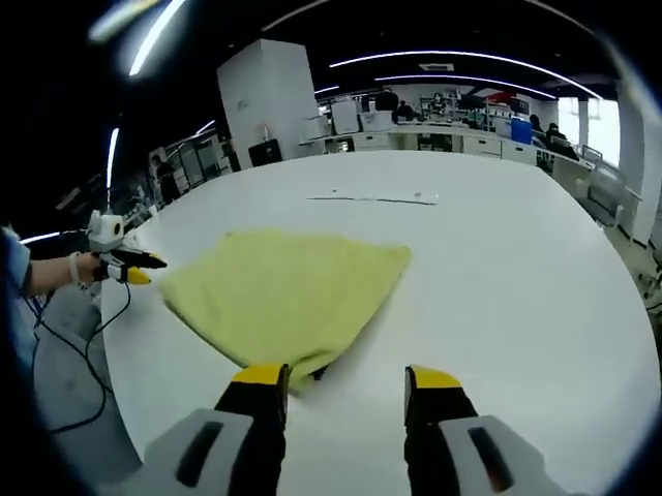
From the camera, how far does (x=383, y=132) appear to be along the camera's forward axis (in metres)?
1.913

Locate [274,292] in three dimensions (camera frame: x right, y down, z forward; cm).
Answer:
(-7.5, 3.4, 23.4)

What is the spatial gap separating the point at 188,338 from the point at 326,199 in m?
0.381

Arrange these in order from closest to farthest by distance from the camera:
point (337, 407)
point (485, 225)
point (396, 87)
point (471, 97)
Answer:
point (337, 407), point (485, 225), point (471, 97), point (396, 87)

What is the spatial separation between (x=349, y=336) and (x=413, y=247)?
163 millimetres

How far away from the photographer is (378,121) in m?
1.948

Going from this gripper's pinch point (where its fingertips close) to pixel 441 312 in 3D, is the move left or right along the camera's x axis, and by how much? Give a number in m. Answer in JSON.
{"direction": "right", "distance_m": 0.084}

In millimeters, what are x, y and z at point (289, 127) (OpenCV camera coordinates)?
(-712, -1818, 2465)

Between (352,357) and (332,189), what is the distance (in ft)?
1.409

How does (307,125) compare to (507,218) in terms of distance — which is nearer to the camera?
(507,218)

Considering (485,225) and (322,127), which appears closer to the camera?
(485,225)

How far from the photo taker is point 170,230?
62.9cm

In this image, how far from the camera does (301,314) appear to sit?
20.3 cm

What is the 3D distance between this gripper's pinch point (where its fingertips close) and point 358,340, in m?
0.060

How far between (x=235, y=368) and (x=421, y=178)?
0.540 meters

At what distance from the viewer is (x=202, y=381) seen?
160 millimetres

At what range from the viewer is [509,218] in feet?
0.981

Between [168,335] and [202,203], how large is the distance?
786 millimetres

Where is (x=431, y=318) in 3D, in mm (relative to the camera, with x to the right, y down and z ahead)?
(84, 53, 187)

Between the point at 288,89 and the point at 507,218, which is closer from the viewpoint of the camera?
the point at 507,218

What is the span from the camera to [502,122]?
154.7 cm

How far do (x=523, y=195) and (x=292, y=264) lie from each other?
531 mm

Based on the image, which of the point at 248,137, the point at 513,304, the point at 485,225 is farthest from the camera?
the point at 248,137

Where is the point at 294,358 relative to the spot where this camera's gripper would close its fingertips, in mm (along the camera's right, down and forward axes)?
(-51, 25, 39)

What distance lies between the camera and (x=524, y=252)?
0.228m

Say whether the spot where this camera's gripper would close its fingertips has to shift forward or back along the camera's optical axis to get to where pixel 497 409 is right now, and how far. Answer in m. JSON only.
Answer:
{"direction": "back", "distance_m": 0.026}

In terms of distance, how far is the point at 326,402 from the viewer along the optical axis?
0.450 feet
